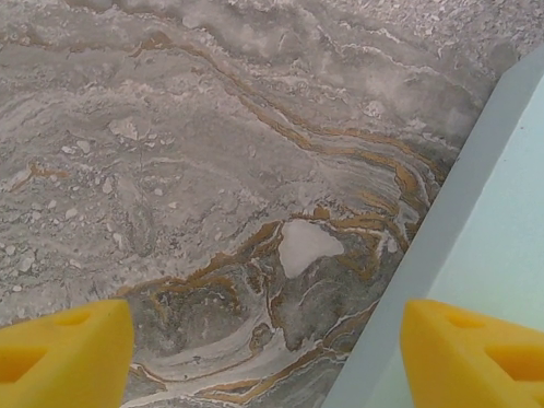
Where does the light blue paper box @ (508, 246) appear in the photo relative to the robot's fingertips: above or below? The light blue paper box @ (508, 246) appears above the robot's fingertips in the photo.
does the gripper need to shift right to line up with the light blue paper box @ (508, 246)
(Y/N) Y
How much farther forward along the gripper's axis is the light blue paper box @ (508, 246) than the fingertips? That'd be 0.016 m.
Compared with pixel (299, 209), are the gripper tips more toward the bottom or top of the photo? The gripper tips are closer to the bottom edge than pixel (299, 209).
